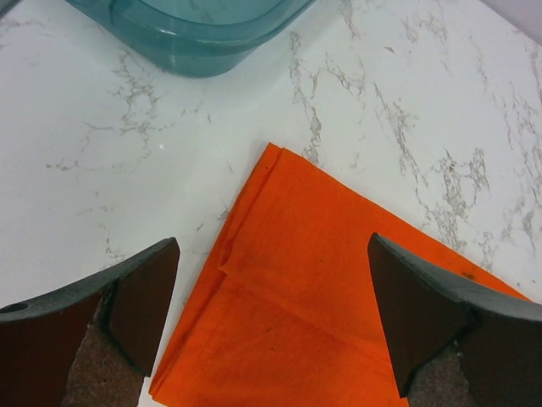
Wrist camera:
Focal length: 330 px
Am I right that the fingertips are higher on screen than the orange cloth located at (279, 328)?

yes

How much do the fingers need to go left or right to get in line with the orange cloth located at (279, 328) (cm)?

0.5 cm right

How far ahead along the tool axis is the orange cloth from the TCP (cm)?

0.6 cm

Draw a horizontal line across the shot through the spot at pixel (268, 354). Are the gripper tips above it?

yes

